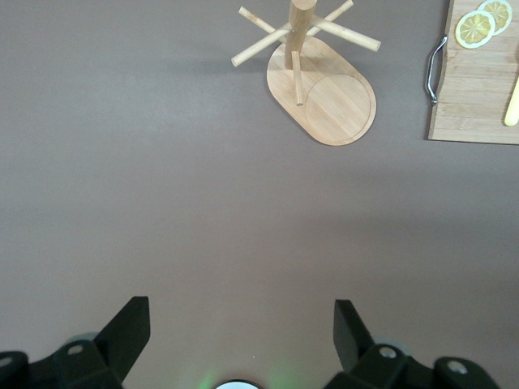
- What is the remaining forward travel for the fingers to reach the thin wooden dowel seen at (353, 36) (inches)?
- 6.3 in
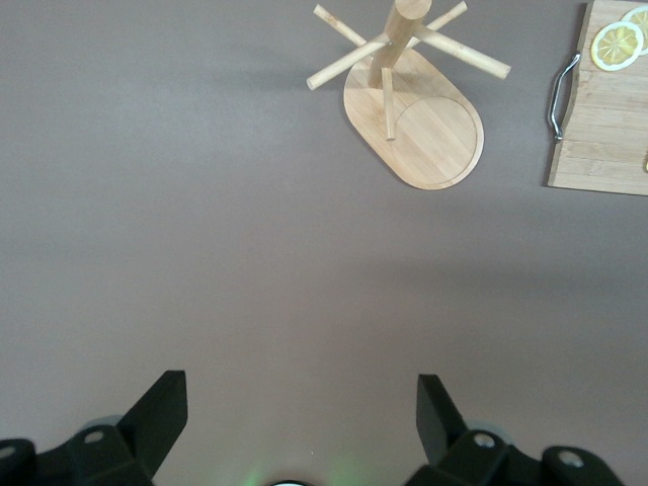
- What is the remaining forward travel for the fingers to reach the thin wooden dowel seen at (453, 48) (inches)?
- 5.6 in
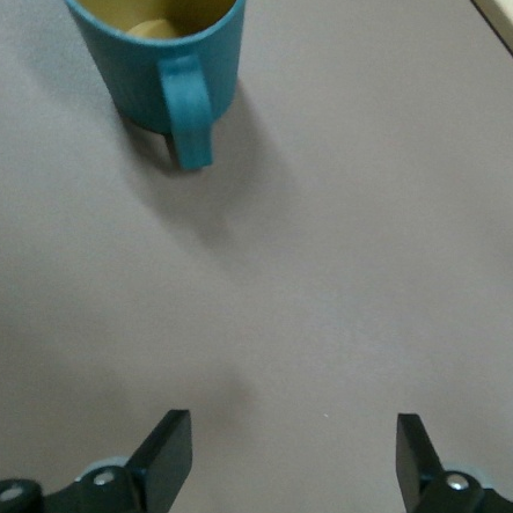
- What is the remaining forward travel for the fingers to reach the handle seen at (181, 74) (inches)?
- 1.5 in
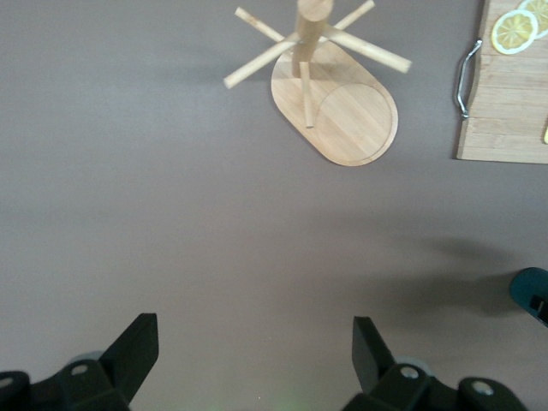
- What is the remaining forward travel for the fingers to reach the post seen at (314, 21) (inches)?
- 3.5 in
